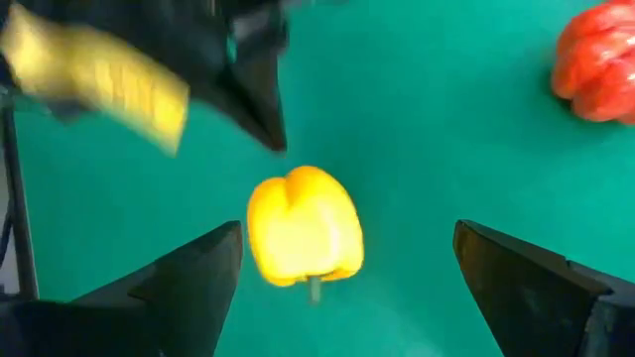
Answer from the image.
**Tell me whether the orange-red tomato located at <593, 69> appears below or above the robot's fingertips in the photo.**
above

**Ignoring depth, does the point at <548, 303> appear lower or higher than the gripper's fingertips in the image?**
lower

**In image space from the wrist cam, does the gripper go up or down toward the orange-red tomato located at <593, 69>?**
up

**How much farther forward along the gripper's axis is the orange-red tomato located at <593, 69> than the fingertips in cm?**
10.8 centimetres

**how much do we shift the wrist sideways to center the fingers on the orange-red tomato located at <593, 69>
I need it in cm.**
15.3 centimetres to the right

